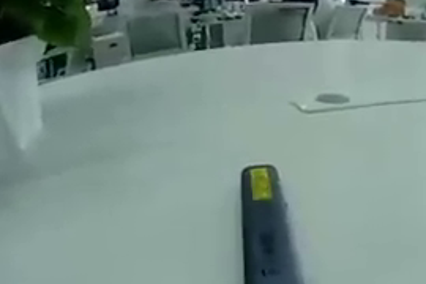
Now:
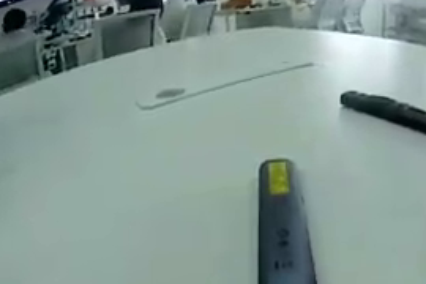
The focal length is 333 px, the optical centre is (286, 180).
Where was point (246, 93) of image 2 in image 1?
[420, 119]
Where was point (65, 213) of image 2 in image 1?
[196, 228]
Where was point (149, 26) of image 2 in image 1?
[301, 19]
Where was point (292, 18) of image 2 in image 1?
out of view
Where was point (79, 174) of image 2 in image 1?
[221, 177]
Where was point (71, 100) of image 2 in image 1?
[218, 82]
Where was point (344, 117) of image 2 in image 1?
out of view
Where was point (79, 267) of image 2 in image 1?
out of view
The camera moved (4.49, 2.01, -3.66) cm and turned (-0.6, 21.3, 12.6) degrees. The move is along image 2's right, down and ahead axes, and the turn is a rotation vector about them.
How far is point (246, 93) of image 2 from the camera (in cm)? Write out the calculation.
In image 1: (420, 119)
Lens distortion: too large to triangulate
Estimated depth ≈ 39.3 cm
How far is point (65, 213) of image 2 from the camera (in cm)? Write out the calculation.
In image 1: (196, 228)
Lens distortion: too large to triangulate
Estimated depth ≈ 19.1 cm
